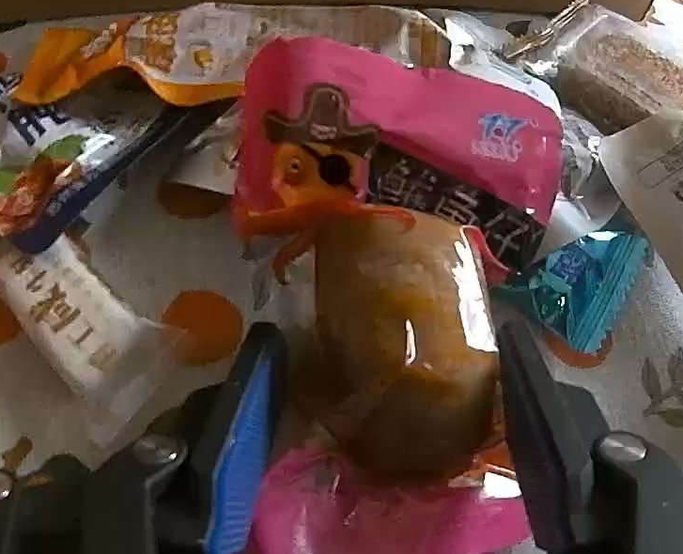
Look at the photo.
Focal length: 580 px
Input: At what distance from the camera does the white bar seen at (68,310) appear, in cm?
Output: 12.0 centimetres
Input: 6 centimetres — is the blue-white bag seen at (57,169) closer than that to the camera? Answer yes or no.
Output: no
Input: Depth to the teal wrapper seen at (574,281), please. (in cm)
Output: 14.1 centimetres
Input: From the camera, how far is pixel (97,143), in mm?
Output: 145 millimetres
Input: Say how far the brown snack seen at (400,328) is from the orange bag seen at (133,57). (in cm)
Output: 11.0 centimetres
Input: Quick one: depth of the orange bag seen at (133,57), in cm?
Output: 15.0 centimetres
